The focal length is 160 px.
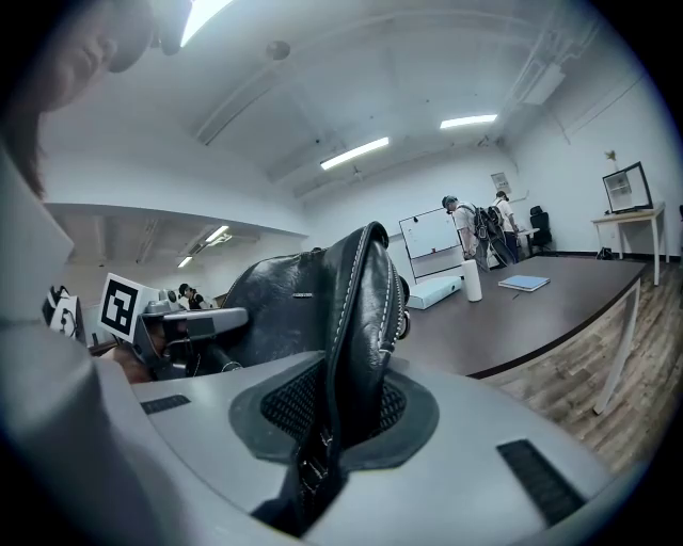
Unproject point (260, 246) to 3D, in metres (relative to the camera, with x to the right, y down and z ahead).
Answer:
(-2.583, -0.731, 4.887)

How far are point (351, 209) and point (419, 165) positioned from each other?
2.024 meters

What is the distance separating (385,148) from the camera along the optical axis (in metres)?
3.034

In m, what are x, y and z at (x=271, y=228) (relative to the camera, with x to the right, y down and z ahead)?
(-1.313, -0.774, 2.879)

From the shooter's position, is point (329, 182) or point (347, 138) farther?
point (329, 182)

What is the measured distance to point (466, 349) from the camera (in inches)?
13.08

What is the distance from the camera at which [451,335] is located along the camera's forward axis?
1.382 ft

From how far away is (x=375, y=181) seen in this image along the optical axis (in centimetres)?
367.0

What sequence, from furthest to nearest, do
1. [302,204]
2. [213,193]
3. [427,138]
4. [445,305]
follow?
[302,204], [427,138], [213,193], [445,305]

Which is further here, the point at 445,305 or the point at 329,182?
the point at 329,182

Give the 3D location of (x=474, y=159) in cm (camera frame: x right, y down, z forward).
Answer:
(326.9, -269.5, 279.8)

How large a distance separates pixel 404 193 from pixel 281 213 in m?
2.863

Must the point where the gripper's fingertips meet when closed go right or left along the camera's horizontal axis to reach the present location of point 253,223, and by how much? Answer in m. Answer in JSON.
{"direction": "left", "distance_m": 1.441}

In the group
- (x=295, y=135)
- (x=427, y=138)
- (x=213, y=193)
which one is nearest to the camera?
(x=213, y=193)

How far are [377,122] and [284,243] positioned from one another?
3.793 meters

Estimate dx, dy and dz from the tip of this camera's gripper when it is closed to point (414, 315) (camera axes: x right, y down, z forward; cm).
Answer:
(34.6, 15.7, 57.9)

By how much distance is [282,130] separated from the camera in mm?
2063

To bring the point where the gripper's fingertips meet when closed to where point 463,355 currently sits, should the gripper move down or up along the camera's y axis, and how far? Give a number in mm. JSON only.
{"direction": "down", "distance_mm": 162}

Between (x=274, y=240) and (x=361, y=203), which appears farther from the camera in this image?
(x=274, y=240)

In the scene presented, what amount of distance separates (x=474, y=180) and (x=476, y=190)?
247 millimetres

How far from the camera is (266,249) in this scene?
4.810m

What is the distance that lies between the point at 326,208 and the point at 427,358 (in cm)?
424.2

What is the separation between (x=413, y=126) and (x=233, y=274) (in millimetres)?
7018

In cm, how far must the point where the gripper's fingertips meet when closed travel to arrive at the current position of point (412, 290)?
88.3

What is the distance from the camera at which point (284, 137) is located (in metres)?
2.207

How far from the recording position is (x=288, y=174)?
296.2 cm

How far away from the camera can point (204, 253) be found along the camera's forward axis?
226.24 inches
